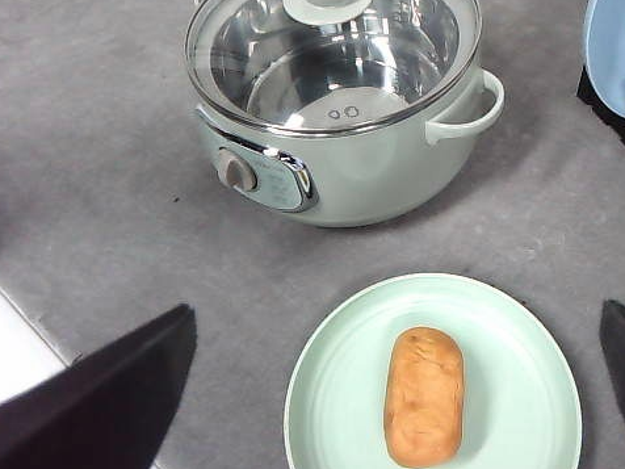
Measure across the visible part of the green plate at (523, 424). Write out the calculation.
Actual size: about 19.7 cm
Edge pixels: (290, 384), (574, 384)
Apparent size = 574 - 290 = 284 px
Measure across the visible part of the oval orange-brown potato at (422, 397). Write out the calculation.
Actual size: about 5.0 cm
Edge pixels: (386, 396), (463, 399)
Apparent size = sqrt((463 - 386)^2 + (399 - 396)^2) = 77 px
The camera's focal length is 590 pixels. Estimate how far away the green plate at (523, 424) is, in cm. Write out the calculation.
Depth = focal length * actual size / apparent size = 590 * 19.7 / 284 = 40.9 cm
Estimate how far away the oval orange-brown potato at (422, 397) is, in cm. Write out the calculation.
Depth = focal length * actual size / apparent size = 590 * 5.0 / 77 = 38.3 cm
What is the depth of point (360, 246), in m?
0.512
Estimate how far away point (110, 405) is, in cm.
9.0
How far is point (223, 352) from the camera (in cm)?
46.1
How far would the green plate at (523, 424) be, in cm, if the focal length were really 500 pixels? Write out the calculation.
Depth = focal length * actual size / apparent size = 500 * 19.7 / 284 = 34.7 cm
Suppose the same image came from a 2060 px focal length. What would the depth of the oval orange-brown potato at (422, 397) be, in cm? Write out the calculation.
Depth = focal length * actual size / apparent size = 2060 * 5.0 / 77 = 133.8 cm
